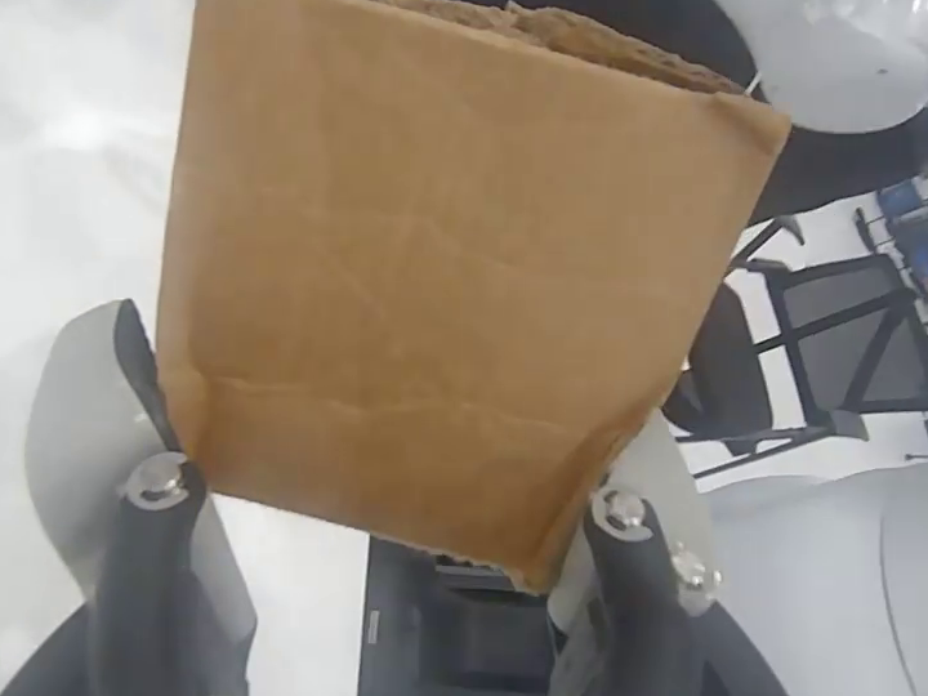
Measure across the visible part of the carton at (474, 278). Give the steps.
Physical size ≈ 7.7 cm
Endpoints: (171, 181), (688, 347)
Size in pixels = √((688 - 171)² + (347 - 181)²) = 543 px
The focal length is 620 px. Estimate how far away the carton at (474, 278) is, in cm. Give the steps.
Depth = focal length · physical size / size in pixels = 620 · 7.7 / 543 = 8.8 cm
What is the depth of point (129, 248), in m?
0.30
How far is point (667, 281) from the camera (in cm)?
8.5
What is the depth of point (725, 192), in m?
0.08
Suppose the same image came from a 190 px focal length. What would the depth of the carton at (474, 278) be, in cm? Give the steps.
Depth = focal length · physical size / size in pixels = 190 · 7.7 / 543 = 2.7 cm
